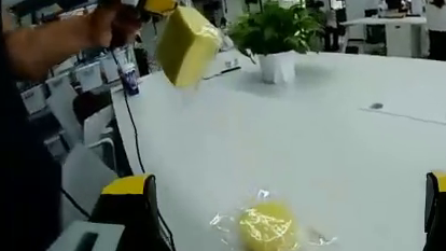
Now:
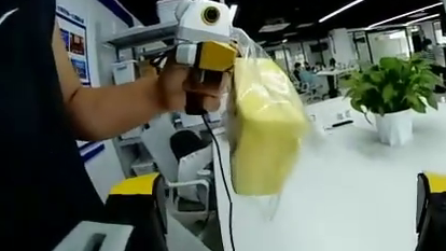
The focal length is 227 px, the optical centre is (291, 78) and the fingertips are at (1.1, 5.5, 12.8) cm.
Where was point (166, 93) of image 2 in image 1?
[98, 29]
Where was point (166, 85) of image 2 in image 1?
[99, 23]
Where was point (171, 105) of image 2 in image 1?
[100, 39]
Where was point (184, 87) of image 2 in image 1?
[113, 25]
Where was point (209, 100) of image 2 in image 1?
[131, 37]
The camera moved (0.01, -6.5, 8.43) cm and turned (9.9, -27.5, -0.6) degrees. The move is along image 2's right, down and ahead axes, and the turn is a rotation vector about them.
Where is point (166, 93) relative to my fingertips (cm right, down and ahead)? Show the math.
Same point in image 1: (98, 29)
Lens distortion: too large to triangulate
Depth ≈ 29.8 cm
Right of the camera ≈ -18.4 cm
Down from the camera ≈ 2.2 cm
Offset = (right, down, depth) - fingertips = (-18.4, 2.2, 29.8) - (1.1, 5.5, 12.8) = (-19.5, -3.3, 17.0) cm
Would the fingertips close on that exact spot? no
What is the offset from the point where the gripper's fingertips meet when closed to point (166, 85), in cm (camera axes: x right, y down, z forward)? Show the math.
Same point in image 1: (99, 23)
Lens distortion: too large to triangulate
Depth ≈ 29.2 cm
Right of the camera ≈ -18.0 cm
Down from the camera ≈ 1.1 cm
Offset = (right, down, depth) - fingertips = (-18.0, 1.1, 29.2) - (1.1, 5.5, 12.8) = (-19.1, -4.4, 16.4) cm
Would the fingertips close on that exact spot? no
